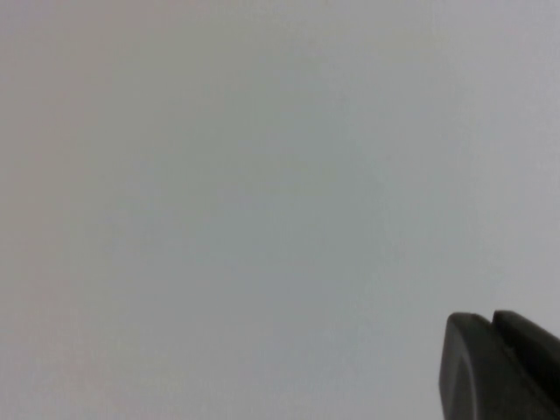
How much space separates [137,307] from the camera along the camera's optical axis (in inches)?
15.86

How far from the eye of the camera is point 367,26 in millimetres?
378

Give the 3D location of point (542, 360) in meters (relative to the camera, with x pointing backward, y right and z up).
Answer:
(-0.089, 0.045, -0.024)

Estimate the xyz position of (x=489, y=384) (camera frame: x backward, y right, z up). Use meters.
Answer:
(-0.081, 0.032, -0.026)

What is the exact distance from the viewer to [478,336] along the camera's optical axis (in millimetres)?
97

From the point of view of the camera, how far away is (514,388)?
0.08 m

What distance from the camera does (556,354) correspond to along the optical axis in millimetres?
90

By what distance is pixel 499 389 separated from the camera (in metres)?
0.08

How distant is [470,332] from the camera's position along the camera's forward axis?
9.9 cm

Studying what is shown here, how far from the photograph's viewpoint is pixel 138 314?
0.40 meters

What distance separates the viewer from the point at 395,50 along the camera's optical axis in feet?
1.24

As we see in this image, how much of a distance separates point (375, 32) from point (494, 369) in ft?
1.09

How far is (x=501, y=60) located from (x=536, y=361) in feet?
1.09

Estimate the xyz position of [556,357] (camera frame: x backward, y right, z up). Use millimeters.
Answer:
(-89, 47, -23)

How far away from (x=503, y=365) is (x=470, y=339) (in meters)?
0.01
